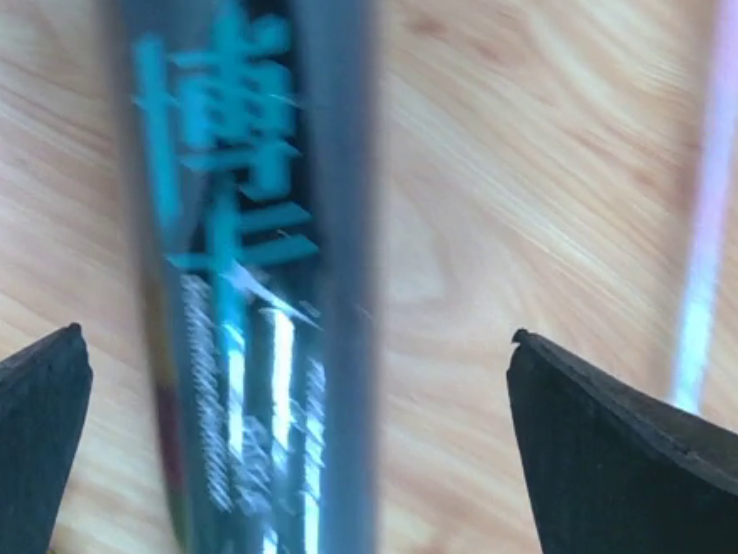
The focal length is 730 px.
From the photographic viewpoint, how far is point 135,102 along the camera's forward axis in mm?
196

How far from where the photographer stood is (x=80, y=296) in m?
0.214

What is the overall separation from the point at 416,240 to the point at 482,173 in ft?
0.099

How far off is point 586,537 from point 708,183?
0.630ft

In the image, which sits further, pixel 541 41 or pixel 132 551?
pixel 132 551

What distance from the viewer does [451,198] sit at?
0.785 ft

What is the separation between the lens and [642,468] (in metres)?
0.095

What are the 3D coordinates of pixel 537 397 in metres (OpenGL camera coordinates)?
(0.030, -0.021, -0.134)

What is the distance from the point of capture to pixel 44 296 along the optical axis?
0.211 meters

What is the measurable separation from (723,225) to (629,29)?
0.285ft

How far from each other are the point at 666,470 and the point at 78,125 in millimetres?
169

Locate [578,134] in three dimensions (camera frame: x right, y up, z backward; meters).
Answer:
(0.068, 0.047, -0.244)

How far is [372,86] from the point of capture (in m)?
0.216

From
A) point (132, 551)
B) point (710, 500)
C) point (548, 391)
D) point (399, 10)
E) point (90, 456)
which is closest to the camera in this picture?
point (710, 500)

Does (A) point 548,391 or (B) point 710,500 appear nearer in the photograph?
(B) point 710,500

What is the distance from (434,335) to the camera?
0.848ft

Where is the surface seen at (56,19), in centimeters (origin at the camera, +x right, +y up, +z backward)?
(-8.2, 6.8, -18.3)

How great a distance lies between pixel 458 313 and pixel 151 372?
0.348 feet

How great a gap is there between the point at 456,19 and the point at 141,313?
13.1 centimetres

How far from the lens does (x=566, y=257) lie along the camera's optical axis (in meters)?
0.262

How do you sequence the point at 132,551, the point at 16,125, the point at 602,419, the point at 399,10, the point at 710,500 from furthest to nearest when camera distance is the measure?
the point at 132,551
the point at 399,10
the point at 16,125
the point at 602,419
the point at 710,500

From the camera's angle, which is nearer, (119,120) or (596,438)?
(596,438)

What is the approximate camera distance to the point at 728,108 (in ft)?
0.845
